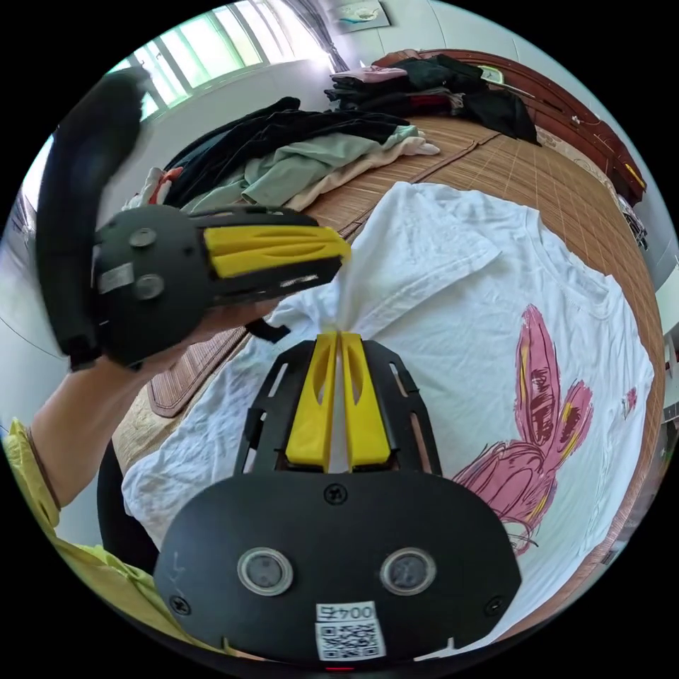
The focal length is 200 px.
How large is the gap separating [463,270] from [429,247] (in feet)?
0.14

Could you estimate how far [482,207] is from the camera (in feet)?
0.62

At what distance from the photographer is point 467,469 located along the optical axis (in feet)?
0.39

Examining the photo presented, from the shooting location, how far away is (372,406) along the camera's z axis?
7.5cm

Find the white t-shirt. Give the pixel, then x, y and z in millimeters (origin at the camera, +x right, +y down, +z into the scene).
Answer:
(453, 297), at (107, -45, 166)

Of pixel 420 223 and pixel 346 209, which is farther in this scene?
pixel 346 209

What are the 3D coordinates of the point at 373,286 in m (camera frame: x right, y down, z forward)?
(0.031, -0.055, 0.178)

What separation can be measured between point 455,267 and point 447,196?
5.22 inches

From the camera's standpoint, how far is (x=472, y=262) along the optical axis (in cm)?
17.0

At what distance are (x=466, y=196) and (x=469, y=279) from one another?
159 millimetres

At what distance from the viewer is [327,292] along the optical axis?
0.606 feet

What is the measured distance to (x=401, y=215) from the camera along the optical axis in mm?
198

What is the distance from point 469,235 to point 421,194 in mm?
87

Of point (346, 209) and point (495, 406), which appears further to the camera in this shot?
point (346, 209)

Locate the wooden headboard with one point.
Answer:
(565, 106)

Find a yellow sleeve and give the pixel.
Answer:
[42,495]

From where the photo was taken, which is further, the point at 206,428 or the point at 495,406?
the point at 206,428

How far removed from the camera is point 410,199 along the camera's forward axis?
0.669 feet

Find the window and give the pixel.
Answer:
(205, 56)

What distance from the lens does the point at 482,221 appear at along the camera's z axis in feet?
0.61

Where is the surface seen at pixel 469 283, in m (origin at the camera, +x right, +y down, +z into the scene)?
(0.130, -0.061, 0.166)
